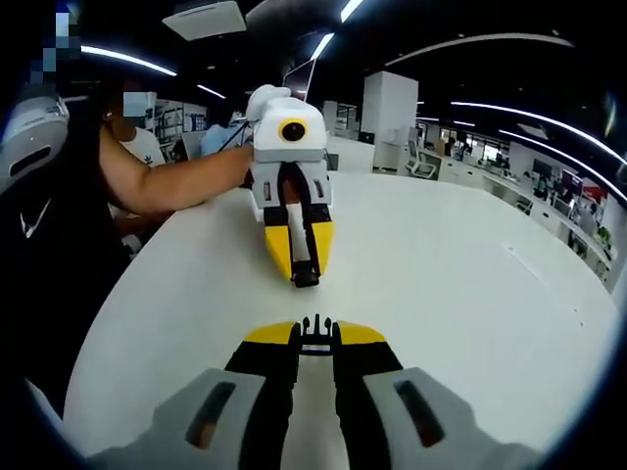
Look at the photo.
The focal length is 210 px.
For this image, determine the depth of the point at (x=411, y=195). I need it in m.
The point at (x=411, y=195) is at a depth of 0.462 m.

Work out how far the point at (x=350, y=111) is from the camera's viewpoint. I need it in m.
Relative to the camera, the point at (x=350, y=111) sits at a depth of 4.978 m.

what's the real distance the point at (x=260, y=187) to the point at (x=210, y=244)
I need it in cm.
Between the point at (x=260, y=187) and the point at (x=210, y=244), the distance is 10.2 cm.

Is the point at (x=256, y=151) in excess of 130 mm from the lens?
Yes

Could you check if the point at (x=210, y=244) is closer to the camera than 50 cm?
Yes

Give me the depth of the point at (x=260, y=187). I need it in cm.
From where the picture was taken, the point at (x=260, y=187) is about 19.8 cm away.

